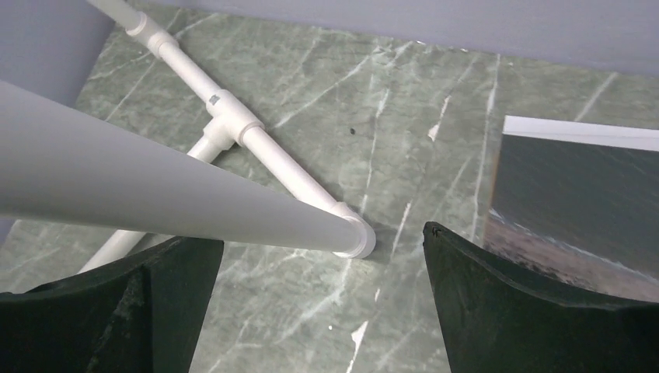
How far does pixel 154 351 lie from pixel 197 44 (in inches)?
17.15

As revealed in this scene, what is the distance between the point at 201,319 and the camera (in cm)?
12.4

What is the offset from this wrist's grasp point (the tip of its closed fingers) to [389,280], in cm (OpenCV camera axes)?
(5.3, 6.6, 14.7)

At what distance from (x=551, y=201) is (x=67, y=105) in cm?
62.3

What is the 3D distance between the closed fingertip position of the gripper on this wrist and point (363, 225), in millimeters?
139

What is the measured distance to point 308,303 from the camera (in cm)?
31.3

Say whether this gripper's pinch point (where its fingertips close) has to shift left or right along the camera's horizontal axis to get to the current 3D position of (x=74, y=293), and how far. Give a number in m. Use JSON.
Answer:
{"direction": "left", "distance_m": 0.048}

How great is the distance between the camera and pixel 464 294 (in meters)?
0.102

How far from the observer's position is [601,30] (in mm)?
255

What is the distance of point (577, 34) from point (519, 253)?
18.0 cm

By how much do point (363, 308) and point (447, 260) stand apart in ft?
0.651

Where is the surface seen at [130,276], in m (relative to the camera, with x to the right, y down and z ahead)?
(-0.052, 0.023, 0.084)

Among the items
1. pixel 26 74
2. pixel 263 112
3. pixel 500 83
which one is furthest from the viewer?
pixel 26 74

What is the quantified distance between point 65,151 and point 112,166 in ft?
0.035

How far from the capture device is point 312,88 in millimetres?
368

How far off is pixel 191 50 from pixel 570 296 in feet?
1.589

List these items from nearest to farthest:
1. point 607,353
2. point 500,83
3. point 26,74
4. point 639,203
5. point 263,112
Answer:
point 607,353
point 639,203
point 500,83
point 263,112
point 26,74

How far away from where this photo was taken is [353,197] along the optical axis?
1.064 ft

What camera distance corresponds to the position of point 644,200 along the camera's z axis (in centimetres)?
24.9

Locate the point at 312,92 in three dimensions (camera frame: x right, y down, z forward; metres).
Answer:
(-0.026, -0.101, 0.367)

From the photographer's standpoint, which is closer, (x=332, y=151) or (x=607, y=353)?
(x=607, y=353)

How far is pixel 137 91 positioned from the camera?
453mm

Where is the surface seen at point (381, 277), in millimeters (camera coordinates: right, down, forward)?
(40, 82, 299)

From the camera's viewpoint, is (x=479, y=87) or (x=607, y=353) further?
(x=479, y=87)

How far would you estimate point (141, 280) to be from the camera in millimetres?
86

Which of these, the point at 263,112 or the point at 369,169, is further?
the point at 263,112

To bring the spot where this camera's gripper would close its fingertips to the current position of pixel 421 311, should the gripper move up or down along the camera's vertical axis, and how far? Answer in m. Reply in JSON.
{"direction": "down", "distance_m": 0.087}
